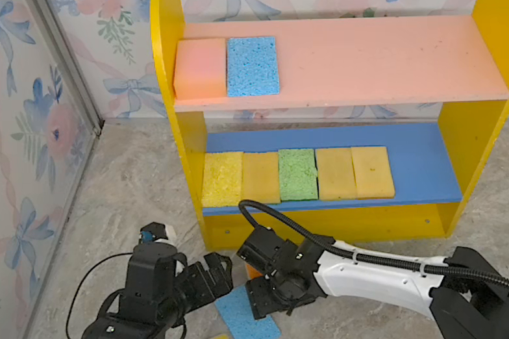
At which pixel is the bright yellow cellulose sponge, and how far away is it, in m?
(222, 171), 0.931 m
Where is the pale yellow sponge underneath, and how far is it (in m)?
(337, 177), 0.919 m
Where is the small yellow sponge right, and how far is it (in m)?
(372, 174), 0.923 m
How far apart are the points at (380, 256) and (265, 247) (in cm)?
19.8
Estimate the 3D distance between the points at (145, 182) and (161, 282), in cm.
52.3
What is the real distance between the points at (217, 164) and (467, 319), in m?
0.57
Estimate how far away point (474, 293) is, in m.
0.59
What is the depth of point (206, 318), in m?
0.91
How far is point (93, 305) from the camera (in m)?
0.93
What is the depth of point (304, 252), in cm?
68.7
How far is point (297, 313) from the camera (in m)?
0.92
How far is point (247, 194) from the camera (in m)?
0.90
